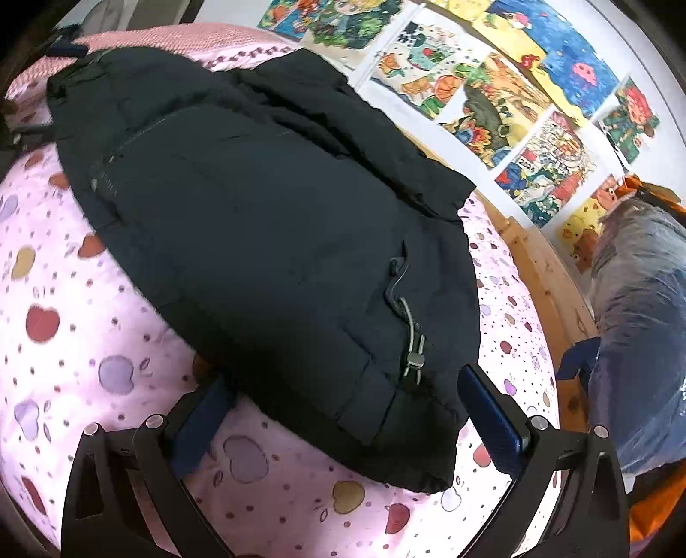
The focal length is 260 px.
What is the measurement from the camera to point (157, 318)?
92 mm

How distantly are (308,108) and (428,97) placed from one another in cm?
58.3

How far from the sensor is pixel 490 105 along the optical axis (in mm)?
599

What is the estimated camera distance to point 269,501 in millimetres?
76

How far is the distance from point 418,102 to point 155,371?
36.69 inches

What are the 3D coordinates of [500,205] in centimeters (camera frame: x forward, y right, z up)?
(78.2, 54.5, 29.0)

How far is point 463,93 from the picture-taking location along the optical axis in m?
0.61

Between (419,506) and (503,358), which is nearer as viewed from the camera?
(419,506)

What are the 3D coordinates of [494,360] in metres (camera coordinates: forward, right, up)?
(0.228, 0.149, -0.072)

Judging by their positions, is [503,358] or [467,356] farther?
[503,358]

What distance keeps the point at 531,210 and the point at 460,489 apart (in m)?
0.95

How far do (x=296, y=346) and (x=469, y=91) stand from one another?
2.993 ft

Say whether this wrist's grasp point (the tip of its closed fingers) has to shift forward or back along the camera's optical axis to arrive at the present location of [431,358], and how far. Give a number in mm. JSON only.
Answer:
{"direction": "forward", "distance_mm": 32}

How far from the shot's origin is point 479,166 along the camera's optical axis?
29.05 inches

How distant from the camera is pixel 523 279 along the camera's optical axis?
60.8cm

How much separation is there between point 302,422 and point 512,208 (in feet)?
3.17

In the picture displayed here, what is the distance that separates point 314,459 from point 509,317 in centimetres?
31.5

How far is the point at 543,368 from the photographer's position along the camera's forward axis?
0.25m

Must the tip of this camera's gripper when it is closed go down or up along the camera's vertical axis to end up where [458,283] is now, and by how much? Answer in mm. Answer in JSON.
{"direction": "up", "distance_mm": 42}

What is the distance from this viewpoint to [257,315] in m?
0.11

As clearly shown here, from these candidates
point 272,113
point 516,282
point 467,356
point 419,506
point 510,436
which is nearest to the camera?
point 510,436

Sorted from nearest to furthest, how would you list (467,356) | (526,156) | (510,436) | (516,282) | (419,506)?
(510,436), (419,506), (467,356), (516,282), (526,156)

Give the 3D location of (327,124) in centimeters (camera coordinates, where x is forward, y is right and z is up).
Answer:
(33.3, -2.5, 23.7)

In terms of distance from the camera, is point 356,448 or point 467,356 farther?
point 467,356

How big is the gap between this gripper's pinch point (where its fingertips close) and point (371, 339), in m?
0.02

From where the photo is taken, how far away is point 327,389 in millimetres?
110

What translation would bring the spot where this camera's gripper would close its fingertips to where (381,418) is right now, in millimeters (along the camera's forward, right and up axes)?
(-11, 17, -27)
